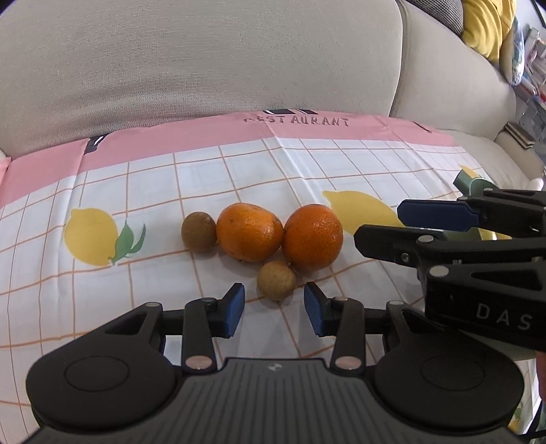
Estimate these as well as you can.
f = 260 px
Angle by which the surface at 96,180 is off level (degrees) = 0
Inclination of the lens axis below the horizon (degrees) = 50
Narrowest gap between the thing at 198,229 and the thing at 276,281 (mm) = 38
